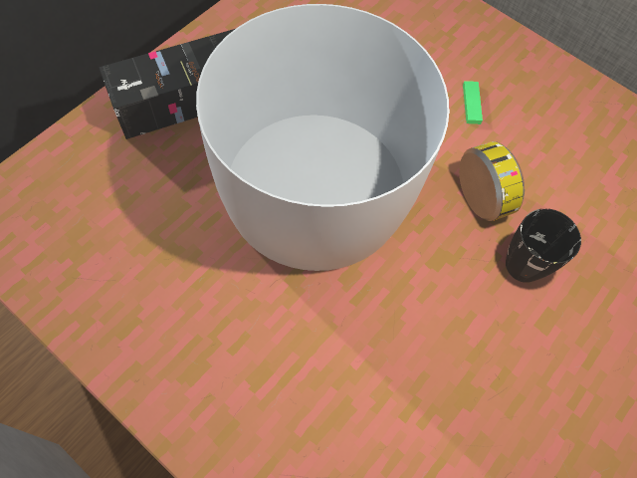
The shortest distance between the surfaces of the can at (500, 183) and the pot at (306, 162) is 0.053 meters.
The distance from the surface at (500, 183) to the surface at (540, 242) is 0.092 meters.
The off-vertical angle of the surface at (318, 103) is 9°.
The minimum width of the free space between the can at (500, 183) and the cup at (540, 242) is 0.021 meters.
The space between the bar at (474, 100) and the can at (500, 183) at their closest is 0.072 meters.
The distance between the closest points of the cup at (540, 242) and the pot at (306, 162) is 0.107 meters.
